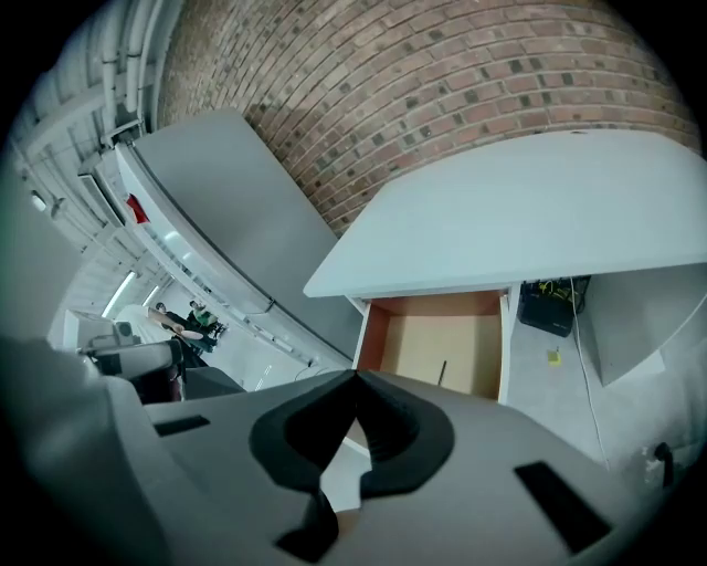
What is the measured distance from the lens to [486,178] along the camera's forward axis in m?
0.241

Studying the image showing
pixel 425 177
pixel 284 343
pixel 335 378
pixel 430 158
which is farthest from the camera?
pixel 284 343

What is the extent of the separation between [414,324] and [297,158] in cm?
87.9

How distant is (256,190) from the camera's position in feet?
1.832

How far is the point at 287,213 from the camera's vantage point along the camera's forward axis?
668mm

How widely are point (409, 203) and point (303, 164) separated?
65.2 centimetres

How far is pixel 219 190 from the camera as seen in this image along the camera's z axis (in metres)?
0.445

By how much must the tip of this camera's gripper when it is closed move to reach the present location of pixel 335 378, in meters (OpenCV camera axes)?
(-0.006, 0.002, -0.012)

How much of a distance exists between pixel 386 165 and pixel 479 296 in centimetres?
61.4

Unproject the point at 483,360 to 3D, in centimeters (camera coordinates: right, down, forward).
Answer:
(25.2, 14.5, 27.0)

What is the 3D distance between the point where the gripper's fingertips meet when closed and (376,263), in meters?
0.173

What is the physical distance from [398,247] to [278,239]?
0.561 metres

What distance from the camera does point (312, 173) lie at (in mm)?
706

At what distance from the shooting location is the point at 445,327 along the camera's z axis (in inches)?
13.95

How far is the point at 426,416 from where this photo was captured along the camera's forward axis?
0.054m

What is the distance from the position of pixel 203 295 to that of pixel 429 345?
1.159 metres

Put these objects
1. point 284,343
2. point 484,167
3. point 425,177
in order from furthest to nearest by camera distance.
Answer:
point 284,343, point 425,177, point 484,167

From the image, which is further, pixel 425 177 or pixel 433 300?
pixel 425 177

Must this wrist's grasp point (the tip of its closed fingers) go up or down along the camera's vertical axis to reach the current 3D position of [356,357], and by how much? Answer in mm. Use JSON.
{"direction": "down", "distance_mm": 106}

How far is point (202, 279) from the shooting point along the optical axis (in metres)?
0.651

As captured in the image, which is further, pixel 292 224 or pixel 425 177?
pixel 292 224

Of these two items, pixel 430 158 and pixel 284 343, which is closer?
pixel 430 158

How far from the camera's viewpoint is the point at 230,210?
0.482m

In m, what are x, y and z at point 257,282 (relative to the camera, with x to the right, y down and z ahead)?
(-0.361, -0.021, 0.555)

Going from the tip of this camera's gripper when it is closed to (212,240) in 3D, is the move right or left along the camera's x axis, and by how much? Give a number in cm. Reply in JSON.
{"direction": "left", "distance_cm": 46.7}

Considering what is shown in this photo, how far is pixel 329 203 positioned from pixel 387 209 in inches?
21.21

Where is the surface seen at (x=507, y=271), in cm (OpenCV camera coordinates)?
(13.3, -1.5, 11.8)
